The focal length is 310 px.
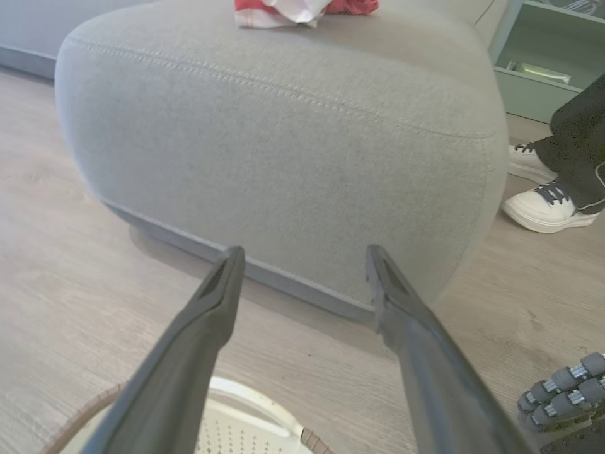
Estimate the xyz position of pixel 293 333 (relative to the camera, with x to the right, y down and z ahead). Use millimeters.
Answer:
(-13, 160, 470)

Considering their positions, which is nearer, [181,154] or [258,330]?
[181,154]

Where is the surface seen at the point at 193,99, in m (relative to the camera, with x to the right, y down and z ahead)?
(-0.108, -0.127, 0.306)

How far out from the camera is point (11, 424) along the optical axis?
1.153 feet

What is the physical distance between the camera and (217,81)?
29.6cm

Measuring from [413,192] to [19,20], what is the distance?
4.110 ft

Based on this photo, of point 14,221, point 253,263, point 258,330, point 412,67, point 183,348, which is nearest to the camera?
point 183,348

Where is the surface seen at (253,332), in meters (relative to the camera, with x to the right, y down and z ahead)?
(-0.074, 0.157, 0.466)

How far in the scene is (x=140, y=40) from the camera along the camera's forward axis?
0.324m

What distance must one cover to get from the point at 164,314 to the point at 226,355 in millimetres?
118

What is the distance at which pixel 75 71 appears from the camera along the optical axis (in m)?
0.353

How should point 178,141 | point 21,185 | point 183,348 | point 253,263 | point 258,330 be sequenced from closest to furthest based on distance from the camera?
point 183,348
point 178,141
point 253,263
point 258,330
point 21,185

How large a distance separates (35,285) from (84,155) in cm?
23.3

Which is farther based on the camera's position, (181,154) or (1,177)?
(1,177)

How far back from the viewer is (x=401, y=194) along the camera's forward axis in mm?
276

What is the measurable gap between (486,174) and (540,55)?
1510 millimetres

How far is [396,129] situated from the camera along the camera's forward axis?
0.859ft

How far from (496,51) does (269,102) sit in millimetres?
1484

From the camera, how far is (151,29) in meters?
0.332

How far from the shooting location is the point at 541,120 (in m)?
1.349

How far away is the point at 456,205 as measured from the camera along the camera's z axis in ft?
0.907

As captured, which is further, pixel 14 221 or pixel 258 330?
pixel 14 221

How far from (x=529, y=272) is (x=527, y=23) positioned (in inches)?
48.54
